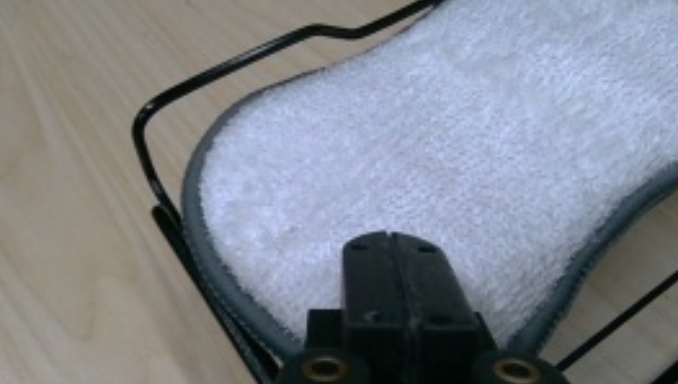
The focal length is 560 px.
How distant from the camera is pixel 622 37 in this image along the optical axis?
0.530 ft

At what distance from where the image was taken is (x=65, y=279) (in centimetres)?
18.2

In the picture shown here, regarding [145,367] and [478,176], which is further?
[145,367]

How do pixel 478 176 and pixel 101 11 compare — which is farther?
pixel 101 11

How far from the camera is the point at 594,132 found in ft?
0.47

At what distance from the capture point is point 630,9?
167mm

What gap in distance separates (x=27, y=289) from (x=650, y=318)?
0.20 meters

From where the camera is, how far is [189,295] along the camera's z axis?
17.6 centimetres

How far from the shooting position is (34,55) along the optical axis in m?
0.25

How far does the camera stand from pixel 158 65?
241 millimetres

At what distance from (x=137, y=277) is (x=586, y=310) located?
0.14 meters

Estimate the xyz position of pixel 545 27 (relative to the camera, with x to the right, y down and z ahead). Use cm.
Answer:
(5.9, -4.7, 16.5)

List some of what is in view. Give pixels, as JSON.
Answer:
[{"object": "wire basket", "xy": [233, 65]}]

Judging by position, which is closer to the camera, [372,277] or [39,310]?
[372,277]

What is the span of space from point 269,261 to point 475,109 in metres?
0.07

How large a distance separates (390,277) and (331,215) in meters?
0.03

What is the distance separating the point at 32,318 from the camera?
0.572 ft

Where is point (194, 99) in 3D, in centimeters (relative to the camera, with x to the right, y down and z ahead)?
(-5.8, -3.7, 22.8)
